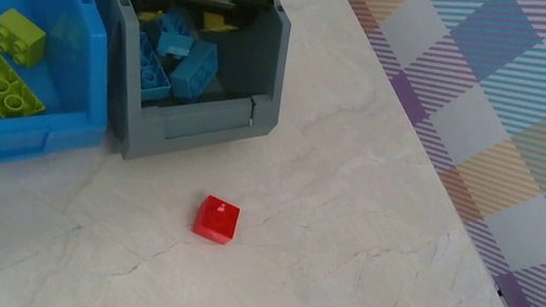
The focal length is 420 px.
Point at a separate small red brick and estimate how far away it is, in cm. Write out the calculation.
Location: (218, 216)
Opposite edges: (209, 238), (225, 202)
Span in pixels = √((225 - 209)² + (238 - 202)²) = 39 px
True span ≈ 3.5 cm
Depth = focal length × true span / span in pixels = 420 × 3.5 / 39 = 37.7 cm
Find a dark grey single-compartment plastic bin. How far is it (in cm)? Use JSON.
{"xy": [239, 110], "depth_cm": 37.7}
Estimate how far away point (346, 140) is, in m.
0.519
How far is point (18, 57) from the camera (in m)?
0.341
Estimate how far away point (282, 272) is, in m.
0.403
